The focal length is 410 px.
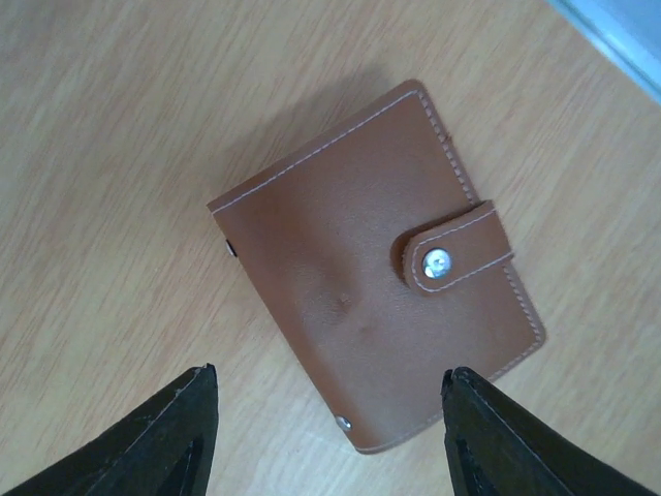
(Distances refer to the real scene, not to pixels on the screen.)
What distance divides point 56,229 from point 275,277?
0.239 feet

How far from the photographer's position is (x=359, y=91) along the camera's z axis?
13.8 cm

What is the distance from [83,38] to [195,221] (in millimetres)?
65

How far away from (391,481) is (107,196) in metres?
0.151

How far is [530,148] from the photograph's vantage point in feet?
0.496

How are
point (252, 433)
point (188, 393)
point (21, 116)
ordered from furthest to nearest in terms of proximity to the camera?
point (252, 433) > point (21, 116) > point (188, 393)

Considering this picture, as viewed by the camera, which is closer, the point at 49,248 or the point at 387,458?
the point at 49,248

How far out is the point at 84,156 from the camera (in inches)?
5.03

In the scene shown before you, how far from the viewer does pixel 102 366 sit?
0.454 ft

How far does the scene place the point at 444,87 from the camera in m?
0.142

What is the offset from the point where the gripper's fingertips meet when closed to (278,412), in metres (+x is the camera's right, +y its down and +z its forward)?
(-0.019, 0.029, 0.055)

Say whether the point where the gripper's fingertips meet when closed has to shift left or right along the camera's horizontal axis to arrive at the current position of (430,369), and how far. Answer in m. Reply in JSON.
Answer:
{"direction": "right", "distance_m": 0.034}

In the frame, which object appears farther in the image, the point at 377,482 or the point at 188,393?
the point at 377,482

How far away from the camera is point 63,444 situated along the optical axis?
0.140 m

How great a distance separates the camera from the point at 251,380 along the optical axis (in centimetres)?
14.7

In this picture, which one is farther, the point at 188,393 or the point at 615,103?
the point at 615,103

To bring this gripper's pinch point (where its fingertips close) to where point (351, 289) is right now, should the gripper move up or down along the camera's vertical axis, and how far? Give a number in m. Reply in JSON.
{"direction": "up", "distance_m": 0.020}

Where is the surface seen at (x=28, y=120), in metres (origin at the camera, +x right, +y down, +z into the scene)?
(-0.093, -0.039, 0.124)

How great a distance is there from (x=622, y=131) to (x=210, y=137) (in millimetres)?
155

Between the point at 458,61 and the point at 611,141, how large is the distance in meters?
0.070

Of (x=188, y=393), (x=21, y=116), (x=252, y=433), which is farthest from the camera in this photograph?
(x=252, y=433)

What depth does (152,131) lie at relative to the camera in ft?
0.426

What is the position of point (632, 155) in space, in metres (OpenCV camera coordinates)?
(0.120, -0.035, 0.158)

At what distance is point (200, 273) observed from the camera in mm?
139

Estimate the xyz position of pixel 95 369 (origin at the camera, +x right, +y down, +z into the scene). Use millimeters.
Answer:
(-80, 43, 138)

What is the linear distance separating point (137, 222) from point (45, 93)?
1.86 inches

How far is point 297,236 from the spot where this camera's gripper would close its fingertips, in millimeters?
48
